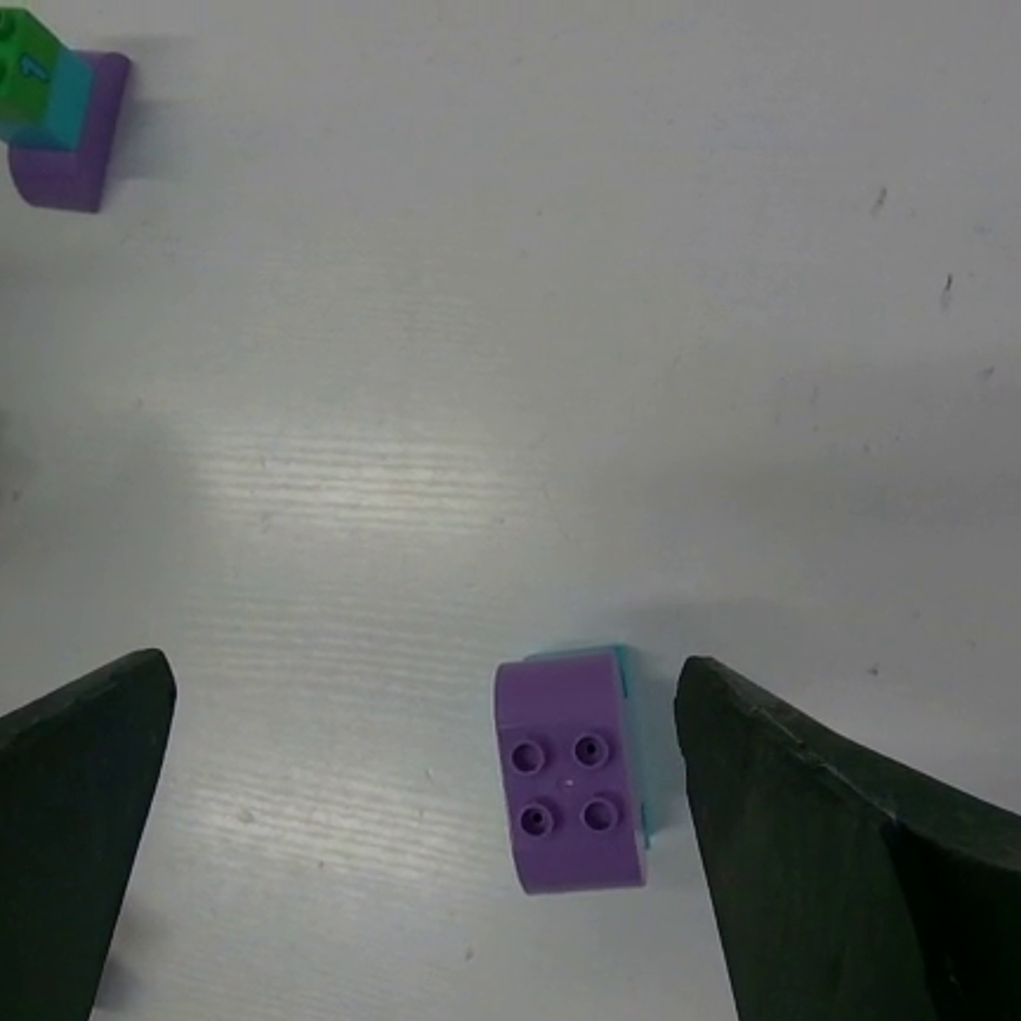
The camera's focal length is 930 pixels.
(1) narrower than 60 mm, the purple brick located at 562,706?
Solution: Yes.
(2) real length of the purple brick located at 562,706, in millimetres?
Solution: 59 mm.
